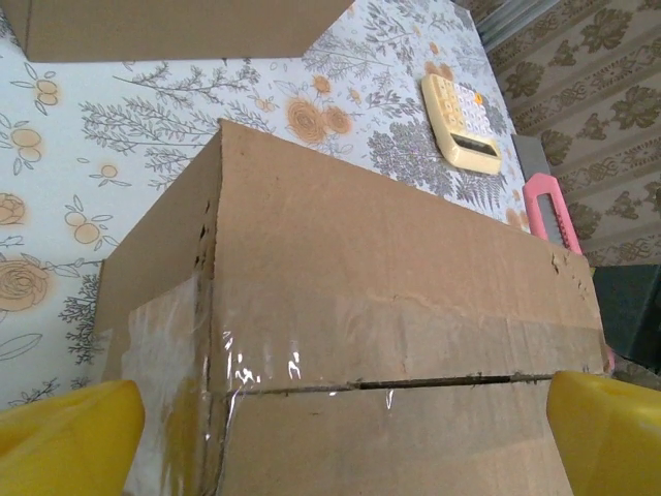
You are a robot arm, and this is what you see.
**How far back from the lens is the knife seen at <547, 206>?
[A] 43 centimetres
[B] 29 centimetres**
B

**How far back from the lens is the box seen at <392, 300>?
[A] 7 centimetres
[B] 12 centimetres
[C] 4 centimetres
[D] 22 centimetres**
B

**How far back from the lens is the spot at pixel <248, 53>?
[A] 19 centimetres
[B] 34 centimetres**
B

